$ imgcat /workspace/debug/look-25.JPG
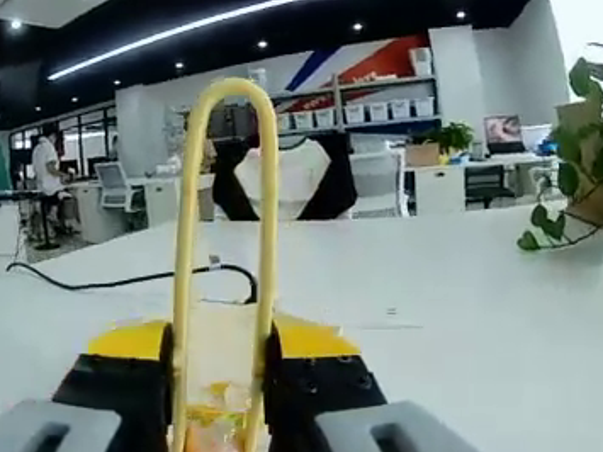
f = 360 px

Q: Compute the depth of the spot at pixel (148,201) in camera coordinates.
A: 10.6 feet
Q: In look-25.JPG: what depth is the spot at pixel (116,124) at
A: 16.0 feet
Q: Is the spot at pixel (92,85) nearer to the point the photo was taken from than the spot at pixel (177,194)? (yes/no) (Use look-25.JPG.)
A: No
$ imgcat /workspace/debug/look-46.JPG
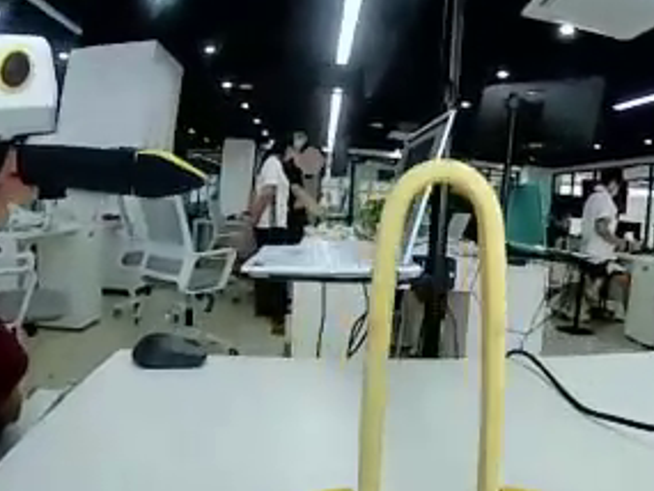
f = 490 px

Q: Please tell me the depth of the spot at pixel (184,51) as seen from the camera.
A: 16.3 feet
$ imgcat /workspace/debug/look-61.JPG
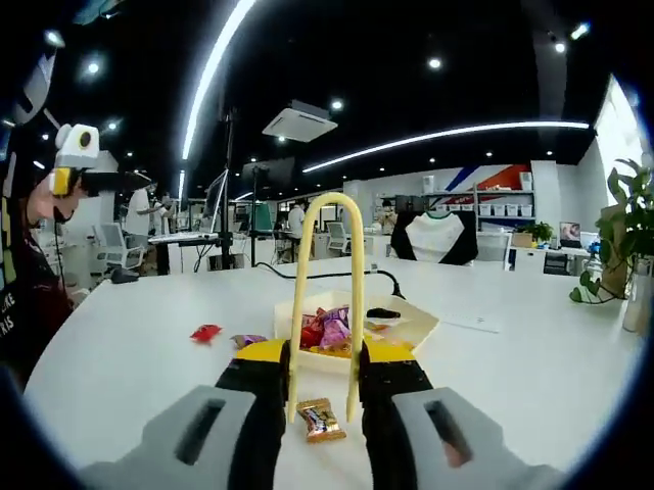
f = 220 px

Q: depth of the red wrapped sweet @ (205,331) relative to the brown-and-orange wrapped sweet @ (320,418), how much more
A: 0.4 feet
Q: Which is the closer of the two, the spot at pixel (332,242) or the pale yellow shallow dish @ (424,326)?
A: The pale yellow shallow dish @ (424,326)
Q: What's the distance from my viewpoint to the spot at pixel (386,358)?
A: 0.3 feet
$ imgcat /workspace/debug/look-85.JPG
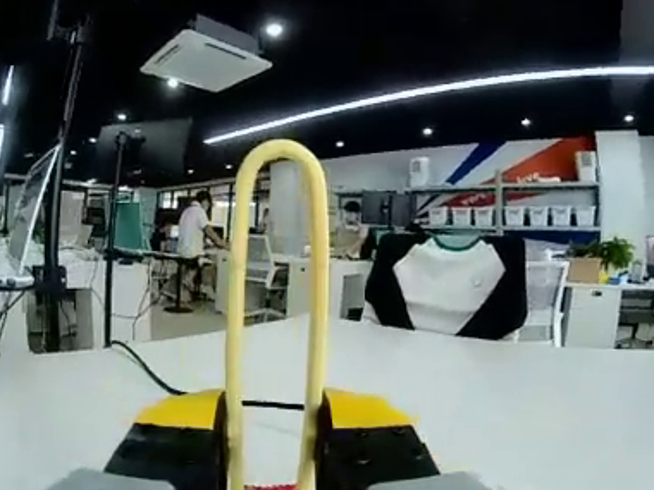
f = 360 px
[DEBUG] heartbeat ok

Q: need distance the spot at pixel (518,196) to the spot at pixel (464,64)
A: 6.3 feet
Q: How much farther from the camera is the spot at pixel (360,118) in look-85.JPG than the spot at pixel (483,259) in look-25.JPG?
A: 14.1 feet
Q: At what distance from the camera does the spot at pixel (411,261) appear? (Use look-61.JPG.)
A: 3.0 feet
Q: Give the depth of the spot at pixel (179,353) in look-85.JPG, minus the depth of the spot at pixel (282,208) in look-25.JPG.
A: -1.7 feet
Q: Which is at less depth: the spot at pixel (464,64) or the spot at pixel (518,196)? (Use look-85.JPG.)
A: The spot at pixel (464,64)
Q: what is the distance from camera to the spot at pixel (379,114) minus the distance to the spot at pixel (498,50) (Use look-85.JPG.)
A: 6.0 feet
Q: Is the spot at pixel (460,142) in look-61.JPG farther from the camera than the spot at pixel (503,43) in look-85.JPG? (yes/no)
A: Yes
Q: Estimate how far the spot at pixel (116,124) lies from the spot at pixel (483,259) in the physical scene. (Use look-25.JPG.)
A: 18.4 feet
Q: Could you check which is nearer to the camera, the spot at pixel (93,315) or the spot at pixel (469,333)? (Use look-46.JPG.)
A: The spot at pixel (469,333)
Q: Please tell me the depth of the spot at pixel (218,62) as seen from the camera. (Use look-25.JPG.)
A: 16.6 feet
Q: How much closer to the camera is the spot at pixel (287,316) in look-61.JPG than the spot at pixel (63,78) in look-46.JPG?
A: 14.3 feet
